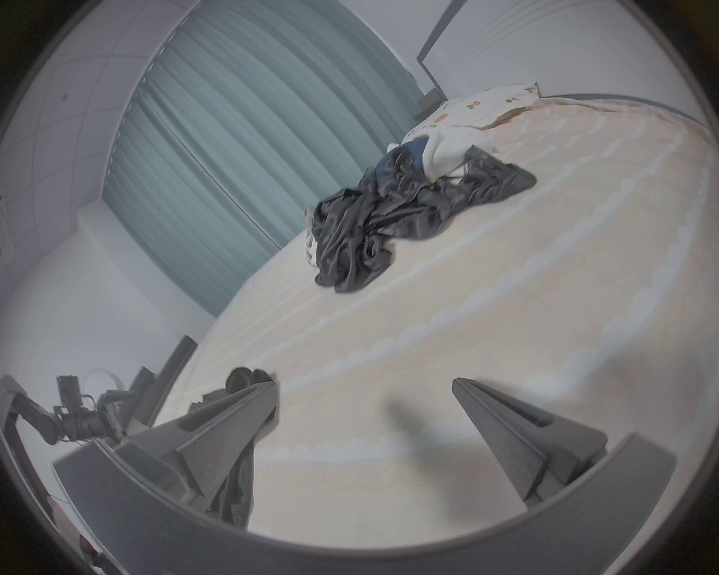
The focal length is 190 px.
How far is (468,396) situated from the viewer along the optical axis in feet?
0.24

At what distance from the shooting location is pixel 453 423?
8.7cm

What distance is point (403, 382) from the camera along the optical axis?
12.3 centimetres

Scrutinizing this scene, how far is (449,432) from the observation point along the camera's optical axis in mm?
85

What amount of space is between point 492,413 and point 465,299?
4.10 inches

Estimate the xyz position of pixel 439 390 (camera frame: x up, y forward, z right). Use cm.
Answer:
(-6.2, 10.6, 4.9)

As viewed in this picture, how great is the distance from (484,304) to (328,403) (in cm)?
14.2

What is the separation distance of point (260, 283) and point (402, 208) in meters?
0.43

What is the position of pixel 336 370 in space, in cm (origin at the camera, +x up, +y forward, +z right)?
(-7.0, 15.9, -2.0)

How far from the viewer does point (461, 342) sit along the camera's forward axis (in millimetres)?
122

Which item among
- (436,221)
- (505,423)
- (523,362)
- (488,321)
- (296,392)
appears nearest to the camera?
(505,423)

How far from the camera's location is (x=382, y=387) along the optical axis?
0.13 meters

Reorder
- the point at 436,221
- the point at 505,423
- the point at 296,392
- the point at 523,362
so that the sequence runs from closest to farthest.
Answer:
1. the point at 505,423
2. the point at 523,362
3. the point at 296,392
4. the point at 436,221

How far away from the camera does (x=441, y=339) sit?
0.13 meters

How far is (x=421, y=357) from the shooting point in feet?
0.43

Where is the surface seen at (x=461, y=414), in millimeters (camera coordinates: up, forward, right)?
(-70, 89, 57)

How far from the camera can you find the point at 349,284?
23.0cm

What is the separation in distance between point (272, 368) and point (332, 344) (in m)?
0.08

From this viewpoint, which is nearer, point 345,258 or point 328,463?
point 328,463

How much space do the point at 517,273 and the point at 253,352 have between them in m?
0.33

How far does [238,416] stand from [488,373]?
5.09 inches
